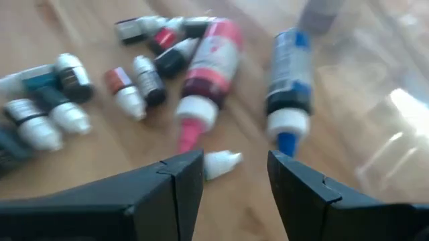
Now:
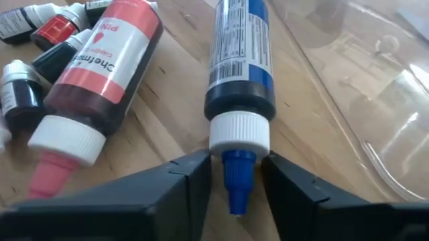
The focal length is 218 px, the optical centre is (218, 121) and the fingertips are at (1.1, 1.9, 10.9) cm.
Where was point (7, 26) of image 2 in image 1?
[127, 31]
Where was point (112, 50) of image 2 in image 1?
[223, 58]
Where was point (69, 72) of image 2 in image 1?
[198, 69]
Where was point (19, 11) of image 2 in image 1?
[136, 21]
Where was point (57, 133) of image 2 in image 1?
[196, 106]
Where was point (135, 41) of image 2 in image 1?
[233, 54]
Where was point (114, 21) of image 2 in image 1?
[222, 39]
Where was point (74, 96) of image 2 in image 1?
[204, 85]
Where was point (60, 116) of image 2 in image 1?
[197, 96]
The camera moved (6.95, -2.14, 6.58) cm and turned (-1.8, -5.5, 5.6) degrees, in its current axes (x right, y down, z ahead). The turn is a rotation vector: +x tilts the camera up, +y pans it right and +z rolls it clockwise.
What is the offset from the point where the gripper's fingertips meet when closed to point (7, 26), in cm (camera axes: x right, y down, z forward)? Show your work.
Same point in image 1: (127, 31)
Lens distortion: small
Corrected for the turn = (127, 31) rotated by (1.8, 5.5, -5.6) degrees = (141, 34)
Parallax in x = 141 − 7 = 134 px
Pixels from centre = 141 − 218 = -77 px
Depth = (focal length × move right − pixels from centre × move ahead) ÷ parallax = (218 × 6.95 − (-77) × 6.58) ÷ 134 = (1515.1 − (-506.66)) ÷ 134 = 2021.76 ÷ 134 = 15.1 cm
Right of the camera ≈ -14.8 cm
Down from the camera ≈ -6.7 cm
Offset = (right, down, depth) − fingertips = (-14.8, -6.7, 15.1) − (1.1, 1.9, 10.9) = (-15.9, -8.6, 4.2) cm
Would closing now pinch that exact spot? no
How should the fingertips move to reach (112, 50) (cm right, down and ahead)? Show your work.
Same point in image 1: (223, 58)
Lens distortion: small
Corrected for the turn = (223, 58) rotated by (1.8, 5.5, -5.6) degrees = (238, 49)
Parallax in x = 238 − 112 = 126 px
Pixels from centre = 238 − 218 = 20 px
Depth = (focal length × move right − pixels from centre × move ahead) ÷ parallax = (218 × 6.95 − 20 × 6.58) ÷ 126 = (1515.1 − 131.6) ÷ 126 = 1383.5 ÷ 126 = 11.0 cm
Right of the camera = (x − centre x) × depth ÷ focal length = (112 − 218) × 11.0 ÷ 218 = -5.3 cm
Down from the camera = (y − centre y) × depth ÷ focal length = (50 − 121) × 11.0 ÷ 218 = -3.6 cm
Offset = (right, down, depth) − fingertips = (-5.3, -3.6, 11.0) − (1.1, 1.9, 10.9) = (-6.4, -5.5, 0.1) cm
Would closing now pinch that exact spot? no
